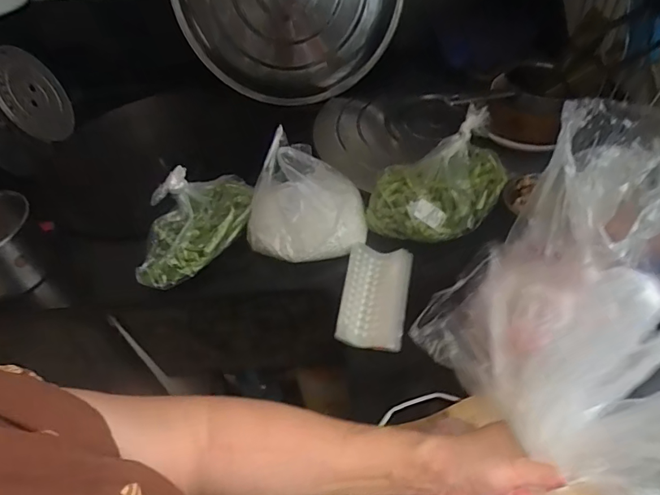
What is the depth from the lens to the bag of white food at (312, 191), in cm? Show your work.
Opposite edges: (281, 125), (281, 259)
True size across the view: about 21.7 cm
Size in the image = 259 - 125 = 134 px
Focal length: about 440 px
Depth = focal length * true size / size in the image = 440 * 21.7 / 134 = 71.3 cm
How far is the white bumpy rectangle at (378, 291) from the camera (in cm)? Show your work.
Opposite edges: (370, 247), (357, 347)
True size across the view: about 15.4 cm
Size in the image = sqrt((370 - 357)^2 + (347 - 247)^2) = 101 px
Depth = focal length * true size / size in the image = 440 * 15.4 / 101 = 67.1 cm
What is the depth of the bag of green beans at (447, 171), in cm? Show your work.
Opposite edges: (365, 211), (489, 117)
True size across the view: about 25.5 cm
Size in the image = sqrt((489 - 365)^2 + (211 - 117)^2) = 156 px
Depth = focal length * true size / size in the image = 440 * 25.5 / 156 = 71.9 cm
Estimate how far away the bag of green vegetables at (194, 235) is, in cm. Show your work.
Opposite edges: (185, 167), (158, 289)
True size across the view: about 20.7 cm
Size in the image = sqrt((185 - 158)^2 + (289 - 167)^2) = 125 px
Depth = focal length * true size / size in the image = 440 * 20.7 / 125 = 72.9 cm
